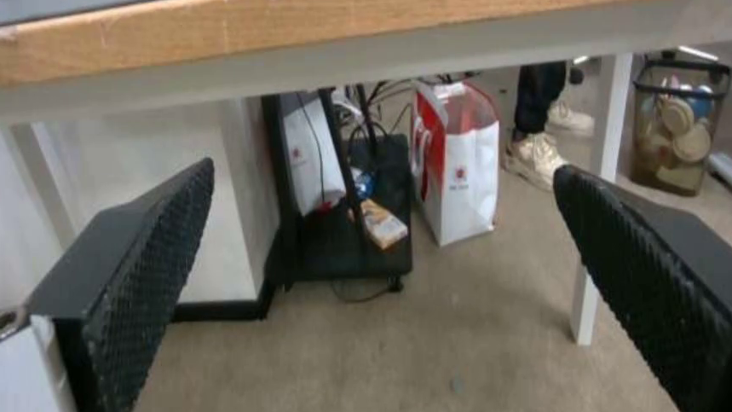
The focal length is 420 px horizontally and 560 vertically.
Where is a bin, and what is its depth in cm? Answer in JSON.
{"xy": [679, 93], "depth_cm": 127.3}
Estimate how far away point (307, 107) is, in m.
1.138
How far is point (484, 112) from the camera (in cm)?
122.8
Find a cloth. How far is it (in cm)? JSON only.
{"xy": [540, 87], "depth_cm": 148.2}
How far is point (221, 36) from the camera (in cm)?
21.0
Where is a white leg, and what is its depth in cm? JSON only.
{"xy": [614, 80], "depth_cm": 75.9}
